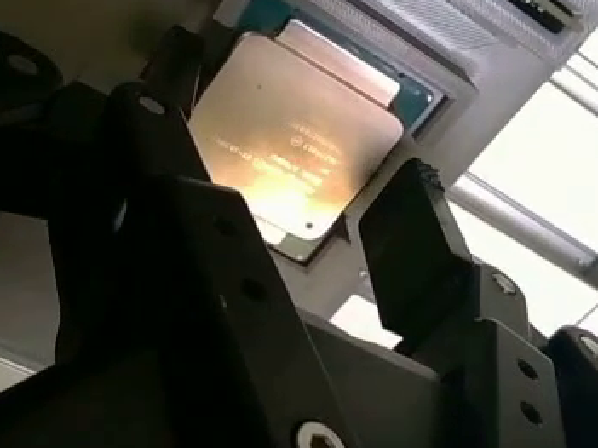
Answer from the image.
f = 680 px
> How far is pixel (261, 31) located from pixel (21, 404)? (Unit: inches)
Roughly 3.5 inches
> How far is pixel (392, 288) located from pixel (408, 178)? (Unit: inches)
Roughly 1.0 inches
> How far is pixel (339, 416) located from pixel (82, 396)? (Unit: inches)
Roughly 1.0 inches
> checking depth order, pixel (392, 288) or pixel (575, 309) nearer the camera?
Pixel (392, 288)
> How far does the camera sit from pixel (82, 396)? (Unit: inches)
Roughly 2.7 inches
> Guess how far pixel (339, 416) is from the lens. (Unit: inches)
Roughly 2.8 inches
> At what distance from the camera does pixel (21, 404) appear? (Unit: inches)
Roughly 2.6 inches
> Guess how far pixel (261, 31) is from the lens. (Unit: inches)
Roughly 5.2 inches
